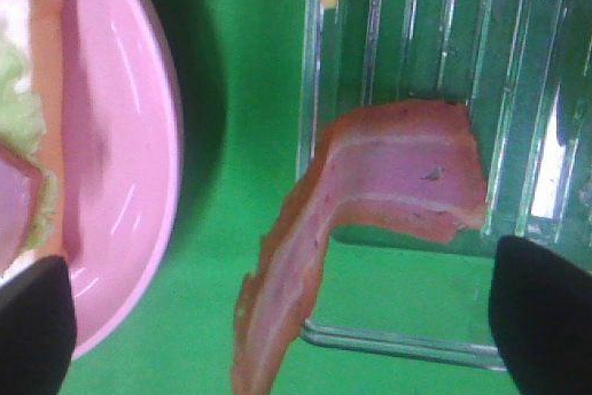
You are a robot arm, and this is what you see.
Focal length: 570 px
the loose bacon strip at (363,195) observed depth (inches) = 8
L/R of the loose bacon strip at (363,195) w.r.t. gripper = right
